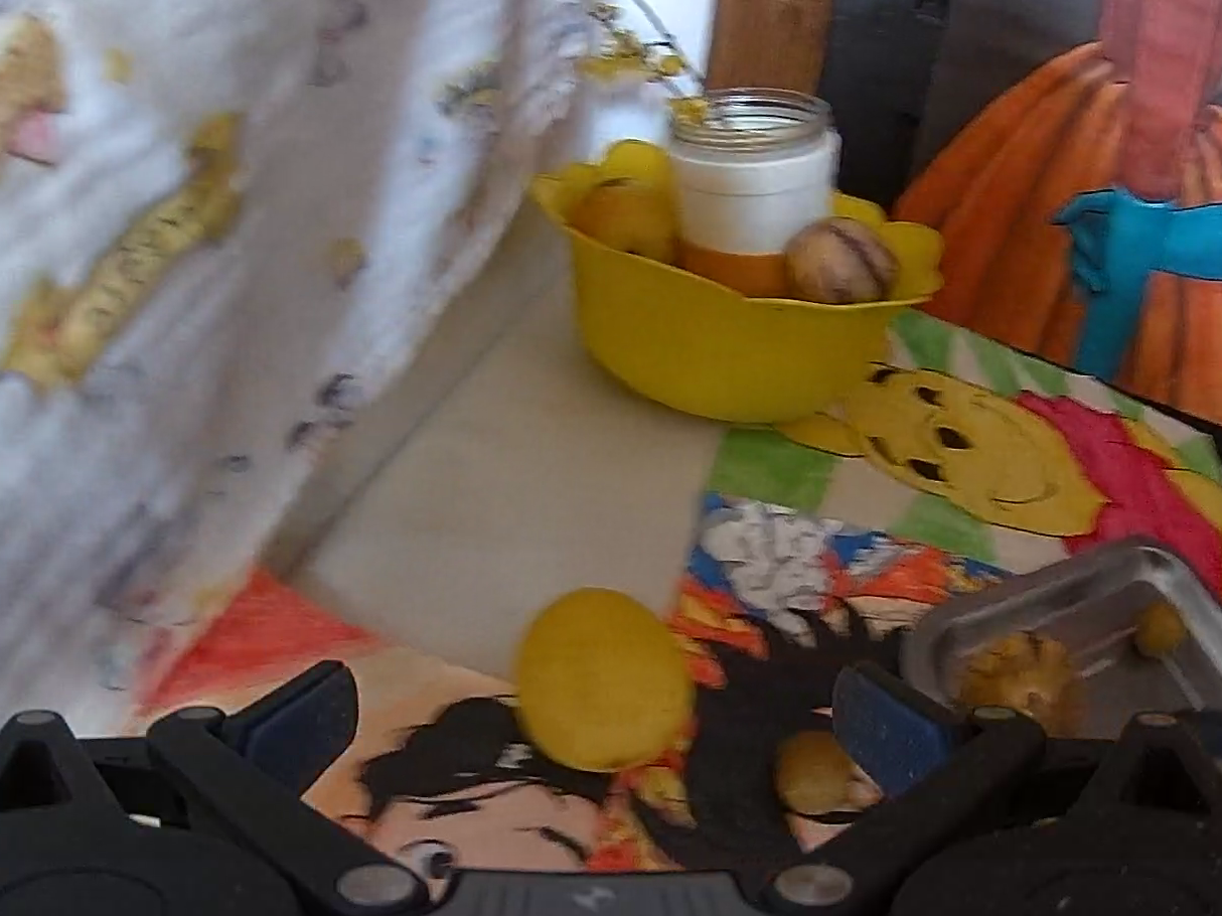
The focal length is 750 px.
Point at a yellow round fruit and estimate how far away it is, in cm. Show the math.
Position in the image: (602, 676)
Edges: (567, 593), (630, 767)
Span in the image = sqrt((630 - 567)^2 + (767 - 593)^2) = 185 px
Physical span ≈ 5.7 cm
Depth = focal length * physical span / span in the image = 750 * 5.7 / 185 = 23.1 cm
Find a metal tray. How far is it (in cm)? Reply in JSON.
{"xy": [1089, 599], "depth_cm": 30.6}
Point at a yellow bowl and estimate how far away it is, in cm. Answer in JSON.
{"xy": [692, 344], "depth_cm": 33.6}
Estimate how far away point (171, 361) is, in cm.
13.7
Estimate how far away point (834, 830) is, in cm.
22.5
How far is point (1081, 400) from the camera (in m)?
0.46
